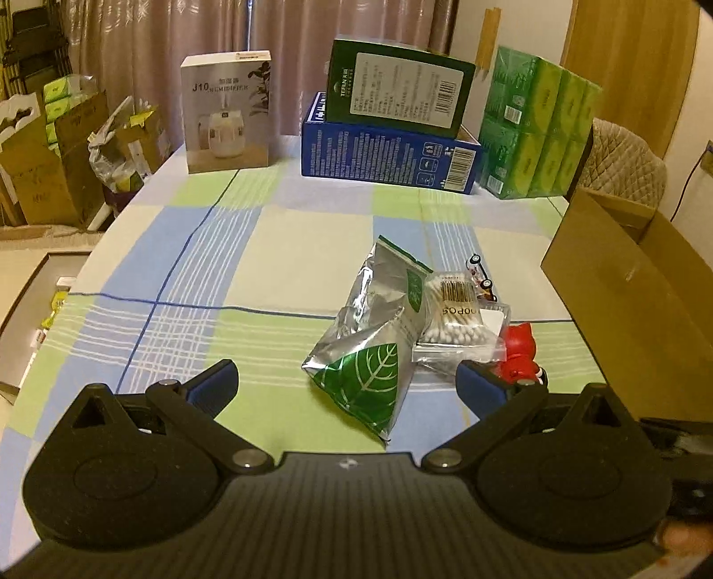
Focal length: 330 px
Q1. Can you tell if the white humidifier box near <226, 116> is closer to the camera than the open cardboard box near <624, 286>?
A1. no

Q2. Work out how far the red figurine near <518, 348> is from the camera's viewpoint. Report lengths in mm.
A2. roughly 254 mm

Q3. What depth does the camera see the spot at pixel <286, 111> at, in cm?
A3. roughly 134.2 cm

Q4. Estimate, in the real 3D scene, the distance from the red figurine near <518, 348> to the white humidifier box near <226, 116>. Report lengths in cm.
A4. roughly 48.0 cm

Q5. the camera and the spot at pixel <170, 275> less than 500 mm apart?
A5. yes

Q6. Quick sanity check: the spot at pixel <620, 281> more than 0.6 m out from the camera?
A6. no

